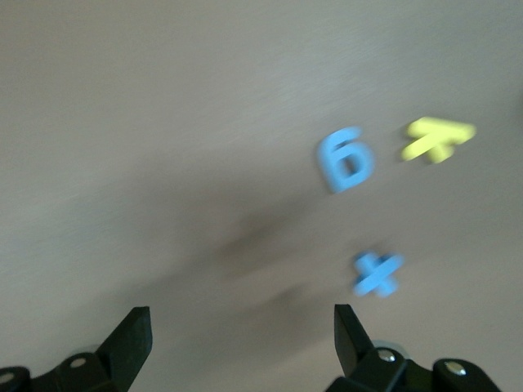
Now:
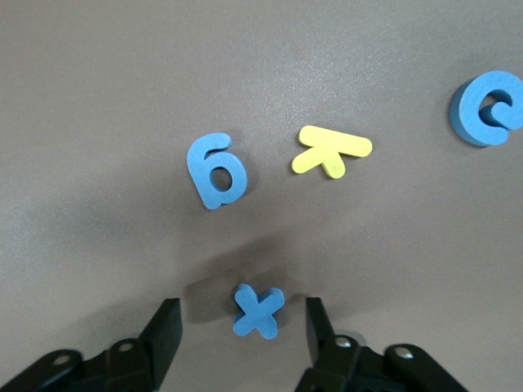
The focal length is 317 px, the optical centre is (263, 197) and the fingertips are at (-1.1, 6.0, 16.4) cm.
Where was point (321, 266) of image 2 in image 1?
[427, 233]
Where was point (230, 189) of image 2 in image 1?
[355, 174]
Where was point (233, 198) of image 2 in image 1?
[357, 181]
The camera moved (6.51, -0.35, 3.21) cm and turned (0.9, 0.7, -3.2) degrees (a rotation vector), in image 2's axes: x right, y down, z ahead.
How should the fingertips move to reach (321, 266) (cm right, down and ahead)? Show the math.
In image 1: (427, 233)
Lens distortion: small
Without the rotation = (427, 233) rotated by (-0.9, -0.7, 3.2) degrees = (420, 247)
Shift in x = 420 − 321 = 99 px
Pixels from centre = 420 − 263 = 157 px
Depth = (focal length × move right − pixels from centre × move ahead) / shift = (317 × 6.51 − 157 × 3.21) / 99 = (2063.67 − 503.97) / 99 = 1559.7 / 99 = 15.8 cm
Right of the camera = (x − centre x) × depth / focal length = (321 − 263) × 15.8 / 317 = 2.9 cm
Down from the camera = (y − centre y) × depth / focal length = (266 − 197) × 15.8 / 317 = 3.4 cm
From the fingertips = (right, down, depth) − fingertips = (2.9, 3.4, 15.8) − (-1.1, 6.0, 16.4) = (4.0, -2.6, -0.6) cm
If I closed now, would that point be between the fingertips? no
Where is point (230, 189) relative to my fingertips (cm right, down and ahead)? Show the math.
In image 1: (355, 174)
Lens distortion: small
Without the rotation = (355, 174) rotated by (-0.9, -0.7, 3.2) degrees = (352, 184)
Shift in x = 352 − 230 = 122 px
Pixels from centre = 352 − 263 = 89 px
Depth = (focal length × move right − pixels from centre × move ahead) / shift = (317 × 6.51 − 89 × 3.21) / 122 = (2063.67 − 285.69) / 122 = 1777.98 / 122 = 14.6 cm
Right of the camera = (x − centre x) × depth / focal length = (230 − 263) × 14.6 / 317 = -1.5 cm
Down from the camera = (y − centre y) × depth / focal length = (189 − 197) × 14.6 / 317 = -0.4 cm
From the fingertips = (right, down, depth) − fingertips = (-1.5, -0.4, 14.6) − (-1.1, 6.0, 16.4) = (-0.4, -6.4, -1.8) cm
If I closed now, would that point be between the fingertips? no
